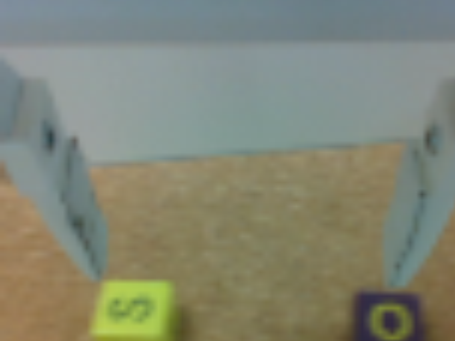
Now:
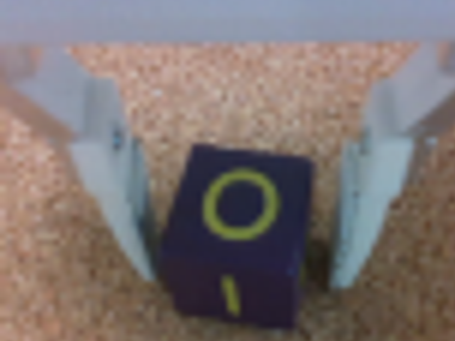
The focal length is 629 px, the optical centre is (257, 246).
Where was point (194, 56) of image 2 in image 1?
[316, 225]
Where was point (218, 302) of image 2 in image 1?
out of view
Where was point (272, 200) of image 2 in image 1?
[405, 318]
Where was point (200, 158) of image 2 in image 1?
[362, 297]
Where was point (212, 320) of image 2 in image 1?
out of view
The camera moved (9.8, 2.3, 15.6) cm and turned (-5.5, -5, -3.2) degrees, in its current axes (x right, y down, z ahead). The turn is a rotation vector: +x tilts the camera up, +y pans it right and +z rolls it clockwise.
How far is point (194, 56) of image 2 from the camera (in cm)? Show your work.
Same point in image 1: (316, 225)
Lens distortion: small
Corrected for the turn = (316, 225) rotated by (5.5, 5, 3.2) degrees = (375, 168)
Disparity in x = 375 − 194 = 181 px
Pixels from centre = 375 − 257 = 118 px
Depth = (focal length × move right − pixels from centre × move ahead) / disparity = (629 × 9.8 − 118 × 15.6) / 181 = (6164.2 − 1840.8) / 181 = 4323.4 / 181 = 23.9 cm
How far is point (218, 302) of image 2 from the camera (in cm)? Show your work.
Same point in image 1: out of view, so can't triangulate
Depth ≈ 16.8 cm
